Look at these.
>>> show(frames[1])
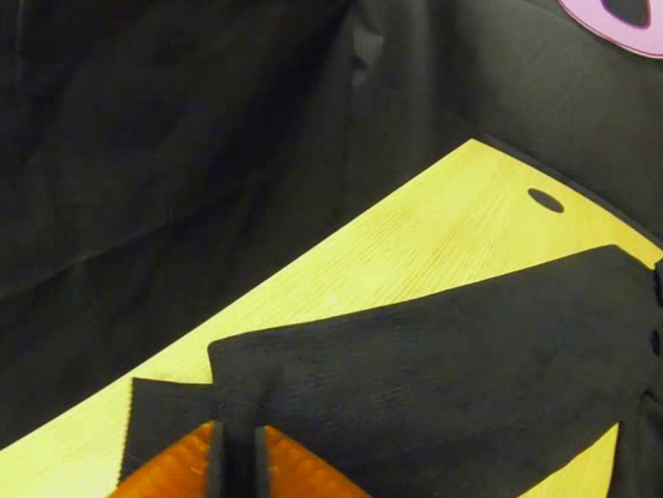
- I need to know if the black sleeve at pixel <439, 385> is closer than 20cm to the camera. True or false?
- true
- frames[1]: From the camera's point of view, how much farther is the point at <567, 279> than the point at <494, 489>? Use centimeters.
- approximately 13.8cm
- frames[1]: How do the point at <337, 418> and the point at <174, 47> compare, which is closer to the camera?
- the point at <337, 418>
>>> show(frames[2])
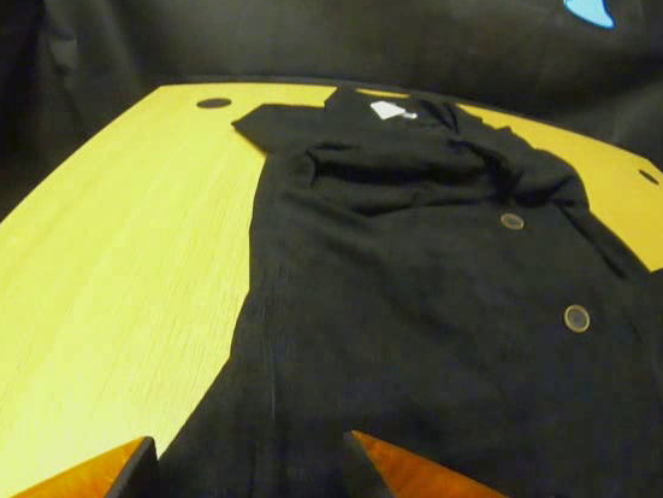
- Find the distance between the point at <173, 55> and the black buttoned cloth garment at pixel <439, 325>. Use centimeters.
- approximately 83.7cm
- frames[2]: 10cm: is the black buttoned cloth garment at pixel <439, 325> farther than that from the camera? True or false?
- true
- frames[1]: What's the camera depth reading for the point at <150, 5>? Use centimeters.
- approximately 27.3cm
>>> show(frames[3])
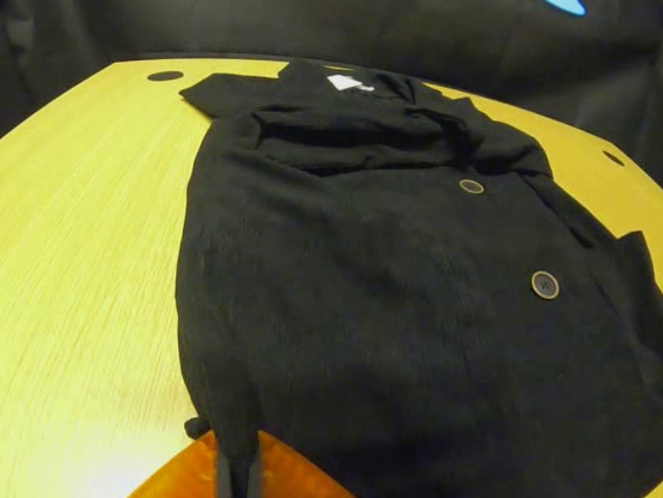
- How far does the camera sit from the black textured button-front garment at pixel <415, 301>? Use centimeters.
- approximately 18.4cm
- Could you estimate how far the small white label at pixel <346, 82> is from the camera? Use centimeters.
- approximately 46.4cm
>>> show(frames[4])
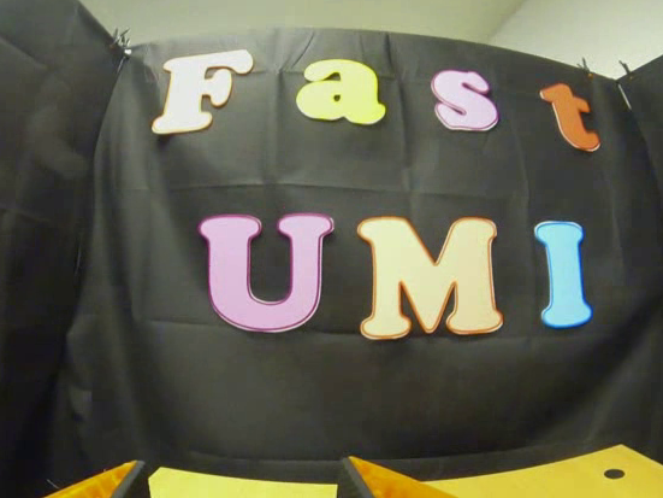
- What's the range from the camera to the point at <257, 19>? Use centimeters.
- approximately 166.1cm
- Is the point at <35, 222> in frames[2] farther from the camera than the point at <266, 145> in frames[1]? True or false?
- false
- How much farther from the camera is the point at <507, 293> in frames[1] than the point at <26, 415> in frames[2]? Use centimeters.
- 9.3cm
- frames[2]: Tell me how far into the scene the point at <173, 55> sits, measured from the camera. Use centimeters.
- approximately 70.4cm
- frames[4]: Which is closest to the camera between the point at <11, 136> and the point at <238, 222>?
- the point at <11, 136>
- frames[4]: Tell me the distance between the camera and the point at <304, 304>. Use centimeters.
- approximately 82.0cm
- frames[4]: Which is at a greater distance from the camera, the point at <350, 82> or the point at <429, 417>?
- the point at <350, 82>
